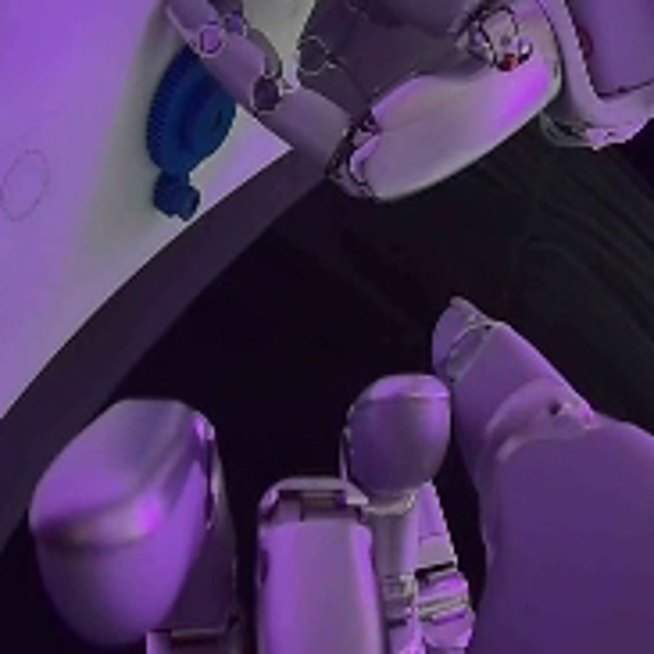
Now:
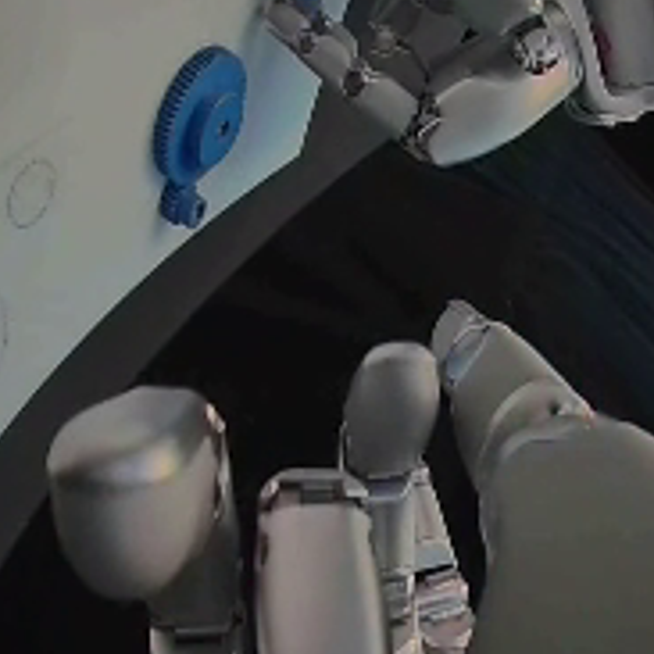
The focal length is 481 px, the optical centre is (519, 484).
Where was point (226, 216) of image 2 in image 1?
[220, 208]
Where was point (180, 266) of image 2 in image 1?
[174, 258]
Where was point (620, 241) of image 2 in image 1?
[617, 235]
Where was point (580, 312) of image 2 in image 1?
[577, 306]
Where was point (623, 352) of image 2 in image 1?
[620, 346]
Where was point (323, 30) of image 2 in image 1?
moved
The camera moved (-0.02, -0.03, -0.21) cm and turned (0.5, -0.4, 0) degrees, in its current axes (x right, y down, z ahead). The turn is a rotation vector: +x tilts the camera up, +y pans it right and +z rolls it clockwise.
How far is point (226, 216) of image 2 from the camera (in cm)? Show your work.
Same point in image 1: (220, 208)
Lens distortion: too large to triangulate
Depth ≈ 29.6 cm
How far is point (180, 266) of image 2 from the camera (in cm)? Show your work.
Same point in image 1: (174, 258)
Lens distortion: too large to triangulate
Depth ≈ 26.8 cm
